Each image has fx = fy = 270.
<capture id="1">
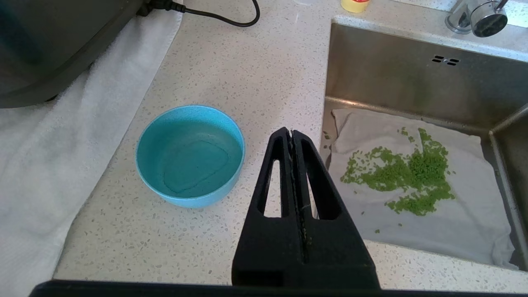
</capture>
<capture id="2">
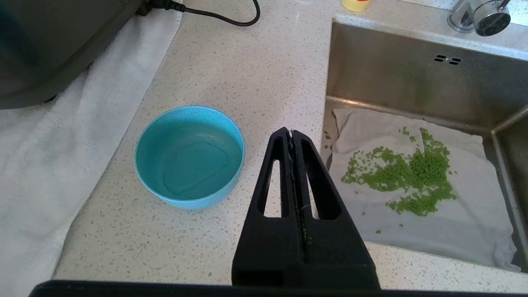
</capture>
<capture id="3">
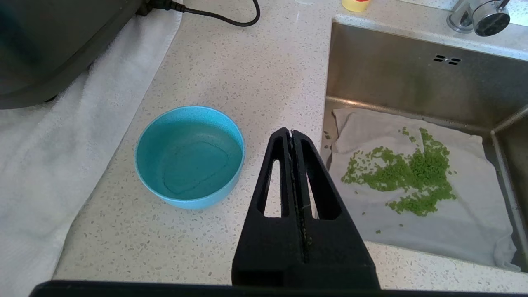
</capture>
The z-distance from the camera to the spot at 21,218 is 286 mm.
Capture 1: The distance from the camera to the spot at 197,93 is 375 mm.
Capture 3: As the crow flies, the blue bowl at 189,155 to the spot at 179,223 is 79 mm.
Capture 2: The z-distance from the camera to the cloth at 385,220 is 515 mm.
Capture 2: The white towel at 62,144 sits 313 mm from the camera.
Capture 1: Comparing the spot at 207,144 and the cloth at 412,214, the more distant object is the cloth at 412,214.
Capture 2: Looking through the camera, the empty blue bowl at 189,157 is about 314 mm away.
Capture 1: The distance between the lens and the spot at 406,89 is 603 mm.
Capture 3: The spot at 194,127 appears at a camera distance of 312 mm.
